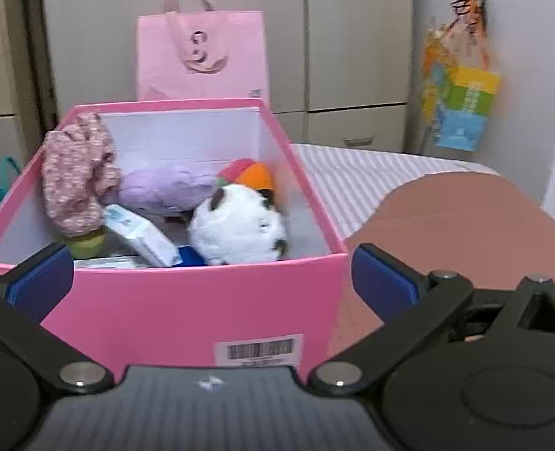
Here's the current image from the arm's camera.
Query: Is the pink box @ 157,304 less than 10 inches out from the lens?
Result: Yes.
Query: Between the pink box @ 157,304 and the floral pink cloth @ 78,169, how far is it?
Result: 6.1 inches.
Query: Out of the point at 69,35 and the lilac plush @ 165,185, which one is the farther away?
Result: The point at 69,35.
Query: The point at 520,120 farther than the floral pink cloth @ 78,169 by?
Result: 19.8 inches.
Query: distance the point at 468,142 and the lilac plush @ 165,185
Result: 31.5 inches.
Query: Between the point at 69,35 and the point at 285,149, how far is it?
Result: 35.3 inches.
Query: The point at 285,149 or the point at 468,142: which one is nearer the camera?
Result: The point at 285,149.
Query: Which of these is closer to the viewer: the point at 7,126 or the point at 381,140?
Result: The point at 7,126.
